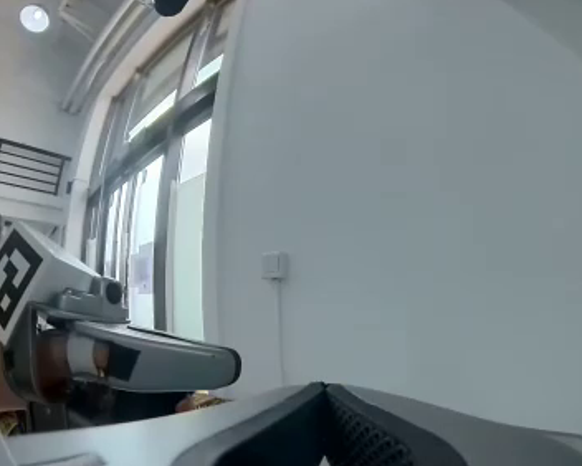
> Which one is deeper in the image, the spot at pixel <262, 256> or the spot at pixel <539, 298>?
the spot at pixel <262, 256>
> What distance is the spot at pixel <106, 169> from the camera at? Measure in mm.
roughly 2867 millimeters
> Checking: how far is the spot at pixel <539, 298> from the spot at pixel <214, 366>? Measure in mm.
roughly 650 millimeters
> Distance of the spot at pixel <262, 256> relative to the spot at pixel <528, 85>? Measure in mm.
roughly 952 millimeters
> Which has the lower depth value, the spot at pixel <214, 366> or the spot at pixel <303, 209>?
the spot at pixel <214, 366>
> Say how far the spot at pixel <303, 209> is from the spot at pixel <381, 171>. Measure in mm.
roughly 262 millimeters
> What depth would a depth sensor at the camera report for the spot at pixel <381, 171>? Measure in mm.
roughly 664 millimeters
